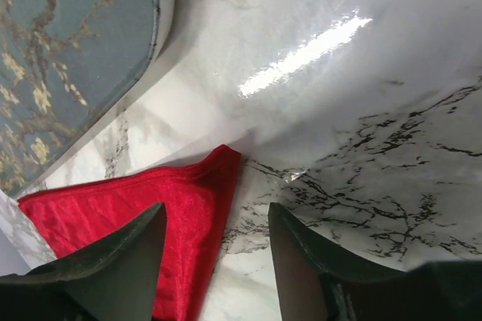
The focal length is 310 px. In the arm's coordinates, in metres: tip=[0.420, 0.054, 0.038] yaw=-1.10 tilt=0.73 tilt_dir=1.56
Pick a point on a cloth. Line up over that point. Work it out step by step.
Cloth: at (76, 215)
Spot straight below the gripper: (238, 192)
Gap right in the image ≈ -0.212 m
Gap up in the image ≈ -0.121 m
Image right, in the arm's axes = (cos(yaw), sin(yaw)) = (cos(-1.10), sin(-1.10)) = (0.454, -0.891)
Image up, in the arm's axes = (-sin(yaw), cos(yaw)) = (0.891, 0.454)
Move = gap right × image right + gap up × image up = -0.212 × (0.454, -0.891) + (-0.121) × (0.891, 0.454) = (-0.204, 0.134) m
Target = tip + move = (0.420, 0.054) + (-0.204, 0.134) = (0.216, 0.188) m
Distance to move = √((-0.204)² + 0.134²) = 0.244 m
Lined up already (within 0.02 m)? 0.244 ≥ 0.02, so no
